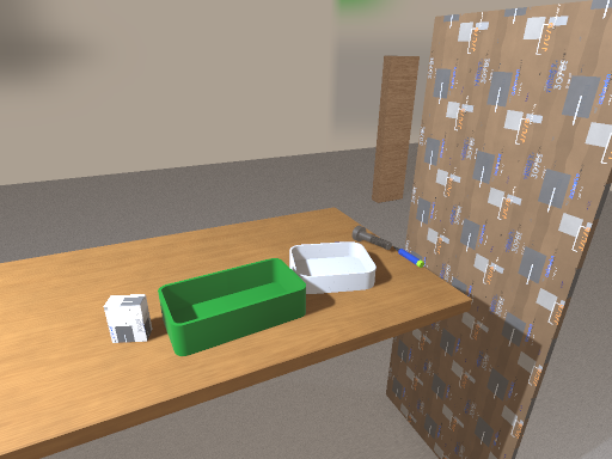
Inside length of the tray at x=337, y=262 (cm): 16
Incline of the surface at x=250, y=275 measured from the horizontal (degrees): 90
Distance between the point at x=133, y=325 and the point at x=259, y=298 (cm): 22
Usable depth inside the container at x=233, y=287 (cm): 5
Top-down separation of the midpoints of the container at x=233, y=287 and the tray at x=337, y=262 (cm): 23
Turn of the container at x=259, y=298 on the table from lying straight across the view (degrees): 29
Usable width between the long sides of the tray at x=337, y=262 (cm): 13
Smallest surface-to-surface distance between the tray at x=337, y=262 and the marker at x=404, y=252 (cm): 10
